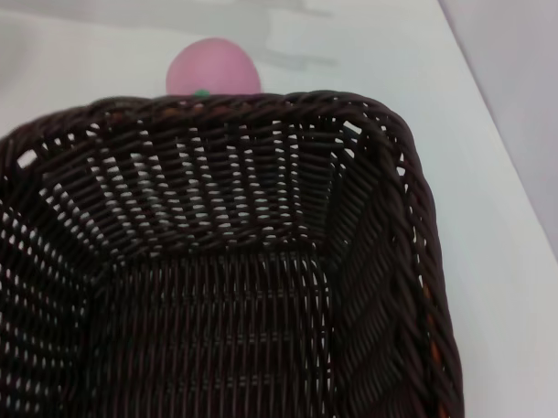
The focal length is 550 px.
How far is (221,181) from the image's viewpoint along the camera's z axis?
0.343 meters

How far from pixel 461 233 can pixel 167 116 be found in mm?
250

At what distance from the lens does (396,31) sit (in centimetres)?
55.7

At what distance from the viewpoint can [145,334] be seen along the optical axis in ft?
1.169

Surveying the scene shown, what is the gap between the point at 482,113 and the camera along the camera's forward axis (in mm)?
501

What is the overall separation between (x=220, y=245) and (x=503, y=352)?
0.676ft

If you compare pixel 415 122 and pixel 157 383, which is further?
pixel 415 122

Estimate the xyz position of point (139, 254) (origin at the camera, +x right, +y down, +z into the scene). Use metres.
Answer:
(-0.097, 0.032, 0.387)

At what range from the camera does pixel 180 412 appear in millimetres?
329

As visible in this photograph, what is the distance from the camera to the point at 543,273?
1.361 ft

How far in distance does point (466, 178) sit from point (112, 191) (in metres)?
0.285

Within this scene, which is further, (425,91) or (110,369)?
(425,91)

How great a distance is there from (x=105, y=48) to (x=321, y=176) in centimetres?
27.4

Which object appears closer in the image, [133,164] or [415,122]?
[133,164]

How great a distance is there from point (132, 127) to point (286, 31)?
286mm

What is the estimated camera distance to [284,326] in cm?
36.3

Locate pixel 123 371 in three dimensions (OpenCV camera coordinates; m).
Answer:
(-0.095, 0.100, 0.343)

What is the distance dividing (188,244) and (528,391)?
24.5 cm

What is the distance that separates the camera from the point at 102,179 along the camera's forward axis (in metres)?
0.328

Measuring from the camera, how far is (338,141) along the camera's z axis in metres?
0.318

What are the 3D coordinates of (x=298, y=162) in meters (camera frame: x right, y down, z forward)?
(0.012, -0.028, 0.333)
